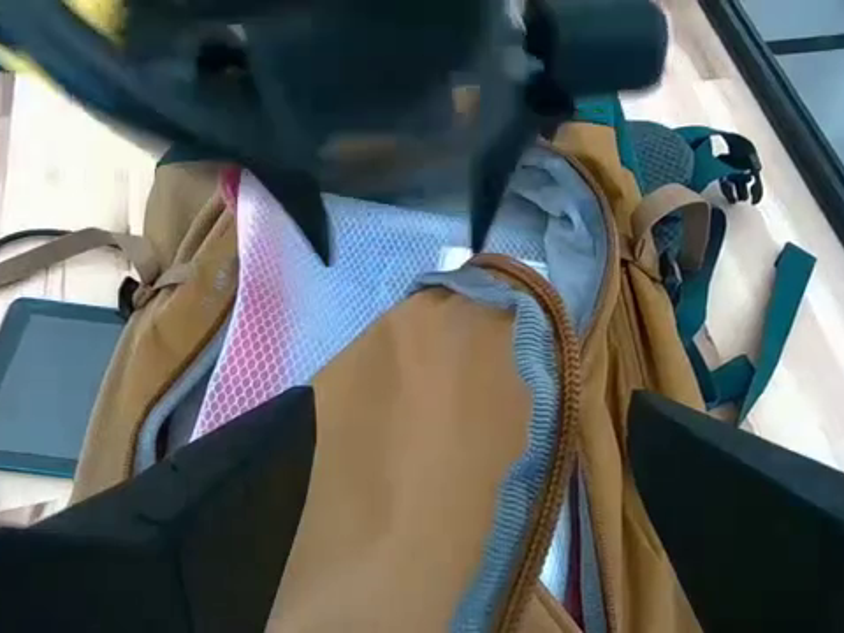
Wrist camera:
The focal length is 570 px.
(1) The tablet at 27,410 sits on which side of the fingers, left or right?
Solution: Left.
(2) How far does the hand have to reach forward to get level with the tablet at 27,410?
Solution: Approximately 213mm.
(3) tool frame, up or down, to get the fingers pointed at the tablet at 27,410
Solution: Down.
